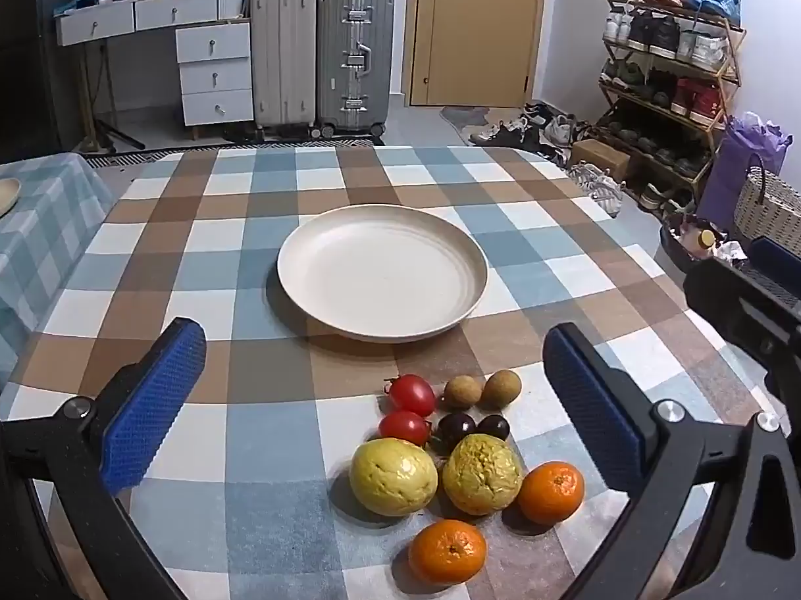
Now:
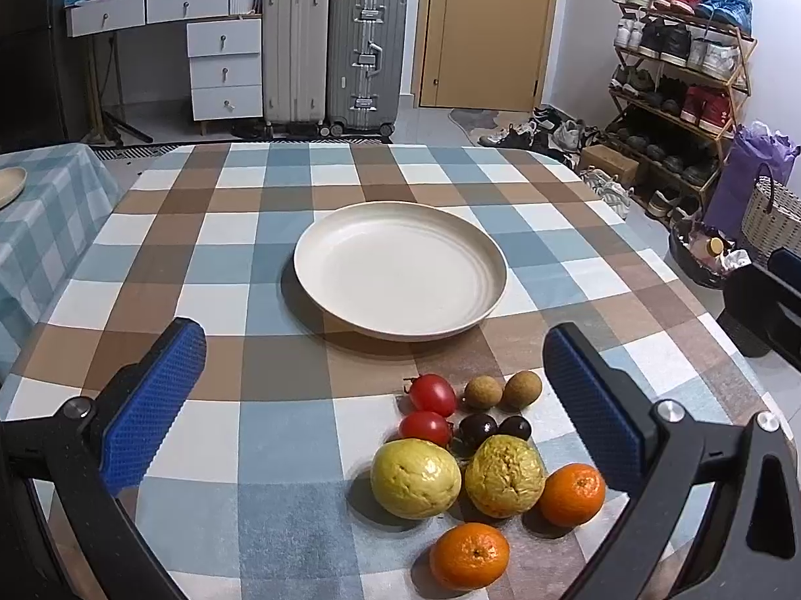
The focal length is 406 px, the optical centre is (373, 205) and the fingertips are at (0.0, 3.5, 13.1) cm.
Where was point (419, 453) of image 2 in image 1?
[394, 452]
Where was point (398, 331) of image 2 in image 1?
[380, 333]
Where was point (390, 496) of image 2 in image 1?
[368, 493]
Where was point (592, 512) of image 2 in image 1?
[570, 509]
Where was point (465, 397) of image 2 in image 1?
[444, 396]
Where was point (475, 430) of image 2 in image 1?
[454, 429]
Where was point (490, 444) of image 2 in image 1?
[466, 443]
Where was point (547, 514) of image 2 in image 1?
[526, 512]
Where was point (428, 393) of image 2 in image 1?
[407, 393]
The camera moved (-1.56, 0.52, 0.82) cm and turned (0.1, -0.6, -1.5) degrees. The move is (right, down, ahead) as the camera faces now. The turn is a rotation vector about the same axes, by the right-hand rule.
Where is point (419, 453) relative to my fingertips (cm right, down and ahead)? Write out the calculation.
In image 1: (394, 452)
Lens distortion: too large to triangulate
Depth by eye ≈ 20.2 cm
Right of the camera ≈ 2.6 cm
Down from the camera ≈ 14.4 cm
Offset = (right, down, depth) - fingertips = (2.6, 14.4, 20.2) - (0.0, 3.5, 13.1) = (2.6, 10.9, 7.1) cm
Between the fingers? no
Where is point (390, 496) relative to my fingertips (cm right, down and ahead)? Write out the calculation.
In image 1: (368, 493)
Lens distortion: too large to triangulate
Depth by eye ≈ 18.8 cm
Right of the camera ≈ 1.0 cm
Down from the camera ≈ 16.7 cm
Offset = (right, down, depth) - fingertips = (1.0, 16.7, 18.8) - (0.0, 3.5, 13.1) = (1.0, 13.2, 5.7) cm
Between the fingers? no
